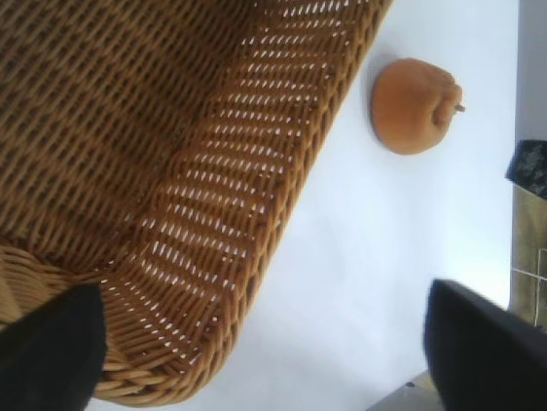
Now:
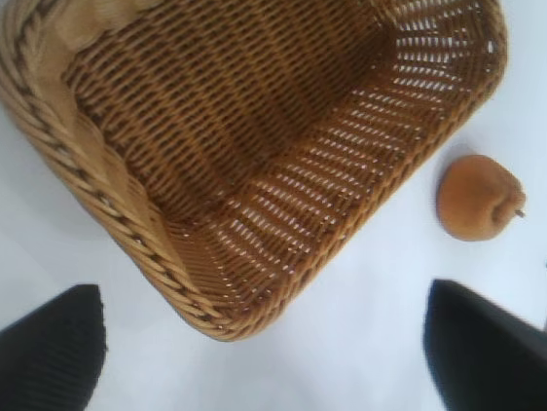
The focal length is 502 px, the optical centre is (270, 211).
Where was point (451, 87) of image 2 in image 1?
[347, 2]
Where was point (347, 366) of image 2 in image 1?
[339, 324]
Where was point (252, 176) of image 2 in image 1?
[159, 183]
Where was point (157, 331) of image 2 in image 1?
hidden
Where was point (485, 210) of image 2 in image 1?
[424, 118]
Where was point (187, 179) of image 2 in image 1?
[79, 219]
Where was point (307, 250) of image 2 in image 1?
[243, 254]
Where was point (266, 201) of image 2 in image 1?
[182, 208]
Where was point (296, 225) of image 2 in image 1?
[223, 227]
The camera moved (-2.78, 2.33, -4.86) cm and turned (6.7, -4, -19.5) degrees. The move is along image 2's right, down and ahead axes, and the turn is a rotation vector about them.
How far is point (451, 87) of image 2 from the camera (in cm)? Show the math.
Same point in image 1: (347, 2)
Lens distortion: small
With the camera's turn undone = (347, 2) rotated by (-6.7, 4, 19.5) degrees = (434, 106)
Shift in y = 106 - 87 = 19 px
Pixels from centre = 106 - 211 = -105 px
Depth = (focal length * move down - pixels from centre * move ahead) / shift = (502 * 2.33 - (-105) * (-4.86)) / 19 = (1169.66 - 510.3) / 19 = 659.36 / 19 = 34.7 cm
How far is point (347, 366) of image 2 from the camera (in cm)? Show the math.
Same point in image 1: (339, 324)
Lens distortion: small
With the camera's turn undone = (339, 324) rotated by (-6.7, 4, 19.5) degrees = (324, 412)
Shift in y = 412 - 366 = 46 px
Pixels from centre = 412 - 211 = 201 px
Depth = (focal length * move down - pixels from centre * move ahead) / shift = (502 * 2.33 - 201 * (-4.86)) / 46 = (1169.66 - (-976.86)) / 46 = 2146.52 / 46 = 46.7 cm
